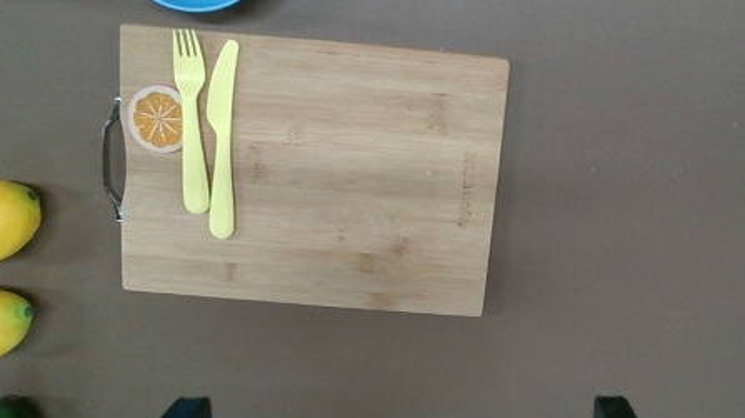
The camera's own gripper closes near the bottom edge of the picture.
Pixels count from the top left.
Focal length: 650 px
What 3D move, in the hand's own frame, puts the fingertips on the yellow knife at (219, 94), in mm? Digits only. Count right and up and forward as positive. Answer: (-183, 90, 393)
